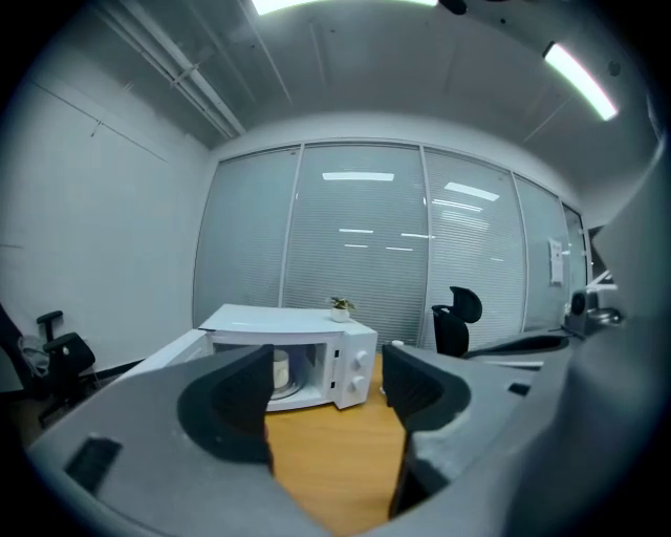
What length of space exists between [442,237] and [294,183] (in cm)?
130.3

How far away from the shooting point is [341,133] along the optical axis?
1237 millimetres

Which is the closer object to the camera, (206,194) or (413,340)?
(413,340)

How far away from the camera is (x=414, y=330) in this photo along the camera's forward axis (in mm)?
1040

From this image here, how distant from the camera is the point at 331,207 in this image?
3.946ft

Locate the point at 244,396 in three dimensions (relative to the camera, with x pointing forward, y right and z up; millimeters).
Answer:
(56, -42, -61)

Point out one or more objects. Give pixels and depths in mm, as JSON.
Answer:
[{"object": "cup", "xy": [279, 368], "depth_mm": 380}]

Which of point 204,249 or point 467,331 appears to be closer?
point 467,331

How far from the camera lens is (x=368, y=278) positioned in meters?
1.119

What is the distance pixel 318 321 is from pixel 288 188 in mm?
1225

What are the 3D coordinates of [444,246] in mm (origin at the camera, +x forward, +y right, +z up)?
(1054, 830, 163)

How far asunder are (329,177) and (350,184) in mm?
191

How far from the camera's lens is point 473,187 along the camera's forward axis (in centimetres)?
104.9

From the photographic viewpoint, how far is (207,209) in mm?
1377

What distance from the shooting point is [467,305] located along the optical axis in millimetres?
651

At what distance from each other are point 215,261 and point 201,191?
35.11 inches

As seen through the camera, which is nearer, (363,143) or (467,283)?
(467,283)

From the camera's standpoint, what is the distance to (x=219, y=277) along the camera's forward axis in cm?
128.9
